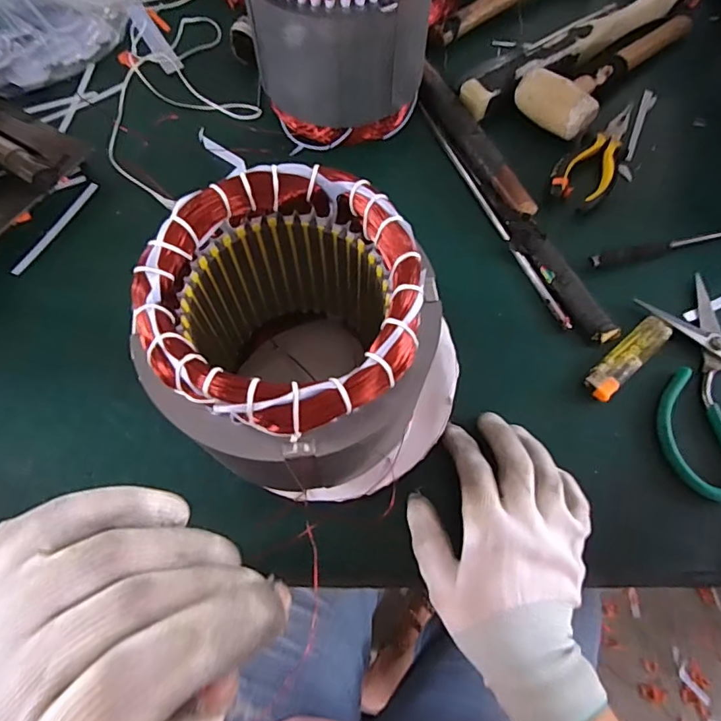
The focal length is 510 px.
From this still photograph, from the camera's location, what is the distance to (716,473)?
1.202 ft

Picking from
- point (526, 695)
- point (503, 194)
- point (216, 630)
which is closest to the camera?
point (216, 630)

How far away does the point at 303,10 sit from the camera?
1.246 feet

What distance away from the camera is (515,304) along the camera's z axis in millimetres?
421

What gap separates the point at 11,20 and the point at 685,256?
2.251ft

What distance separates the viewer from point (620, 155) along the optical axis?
0.48 m

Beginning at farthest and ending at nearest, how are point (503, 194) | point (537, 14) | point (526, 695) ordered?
point (537, 14) > point (503, 194) > point (526, 695)

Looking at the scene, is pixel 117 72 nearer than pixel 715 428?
No

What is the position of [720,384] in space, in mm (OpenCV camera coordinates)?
(275, 18, 390)

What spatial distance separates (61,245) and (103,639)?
1.327 feet

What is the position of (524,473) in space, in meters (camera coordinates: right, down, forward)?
(0.107, 0.073, 0.335)

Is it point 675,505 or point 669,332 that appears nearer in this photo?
point 675,505

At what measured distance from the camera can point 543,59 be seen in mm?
514

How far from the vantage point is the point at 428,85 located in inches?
19.71

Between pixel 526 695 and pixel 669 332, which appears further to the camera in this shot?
pixel 669 332

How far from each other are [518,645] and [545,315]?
0.789 ft

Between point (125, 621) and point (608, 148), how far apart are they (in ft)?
1.74

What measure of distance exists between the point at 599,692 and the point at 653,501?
13.2 centimetres

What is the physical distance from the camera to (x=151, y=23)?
0.56 meters

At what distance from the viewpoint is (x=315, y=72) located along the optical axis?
415mm

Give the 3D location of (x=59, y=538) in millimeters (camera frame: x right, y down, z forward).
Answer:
(-98, 57, 166)

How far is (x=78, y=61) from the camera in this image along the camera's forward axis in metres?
0.53

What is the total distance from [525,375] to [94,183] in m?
0.43
